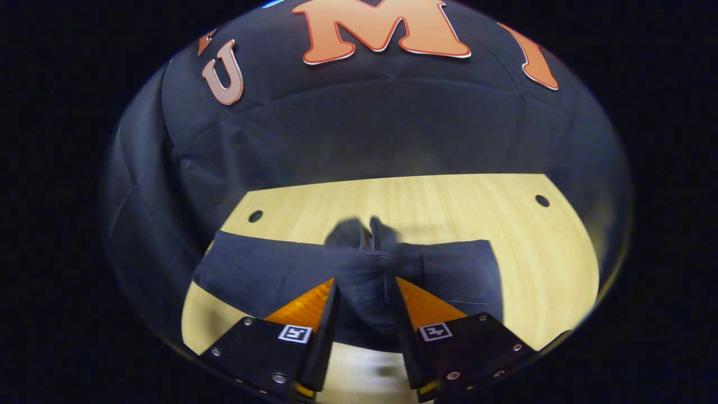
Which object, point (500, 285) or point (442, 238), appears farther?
point (442, 238)

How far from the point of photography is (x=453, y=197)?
0.415m

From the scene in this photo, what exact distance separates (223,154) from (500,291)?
2.837 feet

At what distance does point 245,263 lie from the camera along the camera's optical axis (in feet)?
1.085

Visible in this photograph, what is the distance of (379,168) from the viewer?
0.483m

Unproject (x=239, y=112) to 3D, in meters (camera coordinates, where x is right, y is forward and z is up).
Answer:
(-0.347, 0.353, 0.308)

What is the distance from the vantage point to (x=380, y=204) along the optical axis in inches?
17.70

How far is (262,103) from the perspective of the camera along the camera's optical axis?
13.13 inches

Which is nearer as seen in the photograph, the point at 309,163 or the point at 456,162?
the point at 456,162

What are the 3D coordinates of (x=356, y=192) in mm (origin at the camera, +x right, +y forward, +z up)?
(-12, 508, 48)

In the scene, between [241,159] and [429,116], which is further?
[241,159]

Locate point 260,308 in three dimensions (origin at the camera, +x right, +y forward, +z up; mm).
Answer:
(-185, 243, -211)

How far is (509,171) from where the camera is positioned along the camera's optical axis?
1.333 ft

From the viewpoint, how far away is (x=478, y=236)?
309 mm

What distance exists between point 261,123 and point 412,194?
47.4 centimetres

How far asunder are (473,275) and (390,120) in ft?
1.283

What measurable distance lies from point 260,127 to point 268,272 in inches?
16.85

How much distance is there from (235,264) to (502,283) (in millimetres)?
559

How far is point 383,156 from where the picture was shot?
44.8cm

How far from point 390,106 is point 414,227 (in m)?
0.303

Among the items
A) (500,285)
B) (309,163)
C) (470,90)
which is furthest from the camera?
(309,163)

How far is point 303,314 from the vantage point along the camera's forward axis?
3.26 inches

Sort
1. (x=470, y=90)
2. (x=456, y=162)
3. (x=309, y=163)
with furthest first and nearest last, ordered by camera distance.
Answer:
(x=309, y=163)
(x=456, y=162)
(x=470, y=90)
